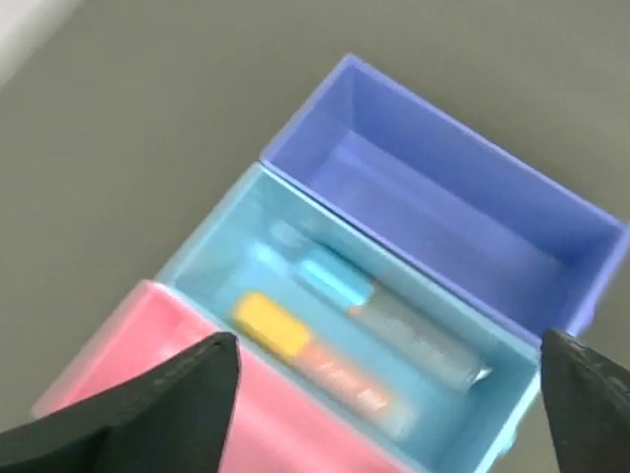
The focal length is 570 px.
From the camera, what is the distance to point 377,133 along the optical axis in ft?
1.113

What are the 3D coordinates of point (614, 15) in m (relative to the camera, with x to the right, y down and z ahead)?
(0.199, -0.148, 0.365)

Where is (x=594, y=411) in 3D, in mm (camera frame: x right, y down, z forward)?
(54, 34, 102)

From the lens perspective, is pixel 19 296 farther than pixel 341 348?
Yes

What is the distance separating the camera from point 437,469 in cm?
29.0

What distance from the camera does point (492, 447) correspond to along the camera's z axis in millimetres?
229

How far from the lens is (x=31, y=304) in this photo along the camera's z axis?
35.4 cm

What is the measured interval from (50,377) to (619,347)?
1.075 feet

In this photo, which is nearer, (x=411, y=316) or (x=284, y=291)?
(x=411, y=316)

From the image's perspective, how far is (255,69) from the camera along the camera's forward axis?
383 mm

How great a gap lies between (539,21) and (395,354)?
0.788ft

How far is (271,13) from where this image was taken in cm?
39.4

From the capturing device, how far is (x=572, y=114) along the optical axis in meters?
0.348

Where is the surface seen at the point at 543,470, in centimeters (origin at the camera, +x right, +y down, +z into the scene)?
(12.4, 12.8, 29.0)

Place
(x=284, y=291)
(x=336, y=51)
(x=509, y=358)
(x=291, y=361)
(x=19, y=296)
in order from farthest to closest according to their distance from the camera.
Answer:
(x=336, y=51) > (x=19, y=296) > (x=284, y=291) > (x=291, y=361) > (x=509, y=358)

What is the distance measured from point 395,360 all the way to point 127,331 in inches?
5.48

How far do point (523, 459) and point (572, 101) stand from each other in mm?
222

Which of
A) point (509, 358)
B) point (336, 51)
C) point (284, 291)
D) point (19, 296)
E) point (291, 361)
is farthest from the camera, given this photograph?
point (336, 51)

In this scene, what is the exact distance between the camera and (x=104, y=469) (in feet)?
0.276

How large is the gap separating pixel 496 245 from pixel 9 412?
296mm

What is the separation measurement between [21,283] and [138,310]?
12.7cm

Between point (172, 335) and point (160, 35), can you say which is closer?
point (172, 335)

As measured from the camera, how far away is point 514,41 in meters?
0.368
